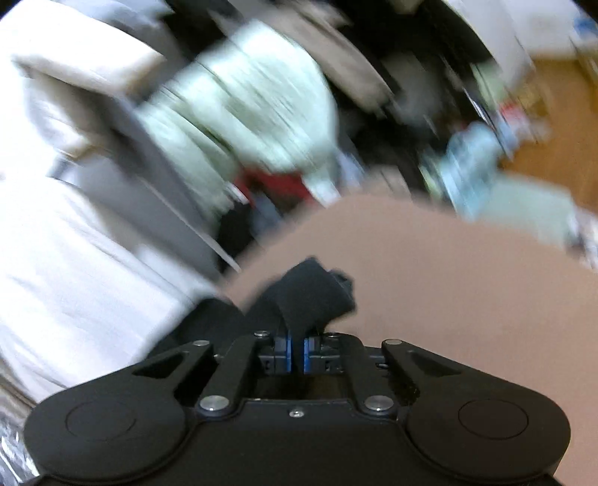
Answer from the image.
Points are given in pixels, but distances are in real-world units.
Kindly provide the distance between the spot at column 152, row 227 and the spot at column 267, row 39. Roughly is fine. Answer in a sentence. The spot at column 152, row 227 and the spot at column 267, row 39 sit about 0.64 metres from each other.
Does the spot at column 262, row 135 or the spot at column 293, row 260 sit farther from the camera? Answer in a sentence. Of the spot at column 262, row 135 and the spot at column 293, row 260, the one sitting further away is the spot at column 262, row 135.
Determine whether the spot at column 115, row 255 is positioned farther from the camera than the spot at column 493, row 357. Yes.
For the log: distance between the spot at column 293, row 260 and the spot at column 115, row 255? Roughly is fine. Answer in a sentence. In the real scene, the spot at column 293, row 260 and the spot at column 115, row 255 are separated by 0.50 metres, point to point.
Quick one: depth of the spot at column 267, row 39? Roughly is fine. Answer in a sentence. The depth of the spot at column 267, row 39 is 0.57 metres.
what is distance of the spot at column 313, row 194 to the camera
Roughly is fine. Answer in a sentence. Judging by eye, the spot at column 313, row 194 is 0.78 metres from the camera.
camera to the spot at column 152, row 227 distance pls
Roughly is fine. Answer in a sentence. The spot at column 152, row 227 lies at roughly 0.77 metres from the camera.
